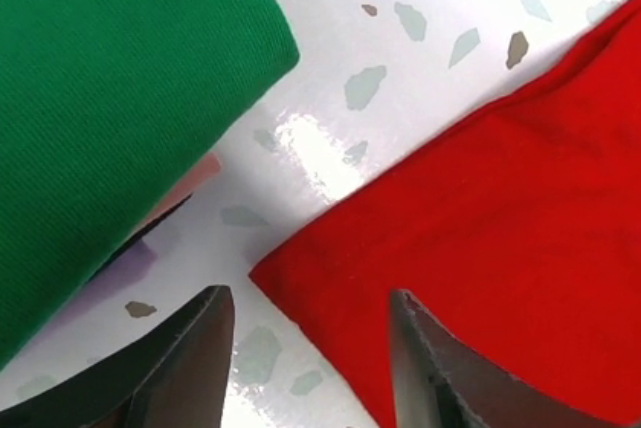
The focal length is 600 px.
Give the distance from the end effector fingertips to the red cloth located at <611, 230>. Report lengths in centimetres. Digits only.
12.5
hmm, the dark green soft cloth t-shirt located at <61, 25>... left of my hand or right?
left
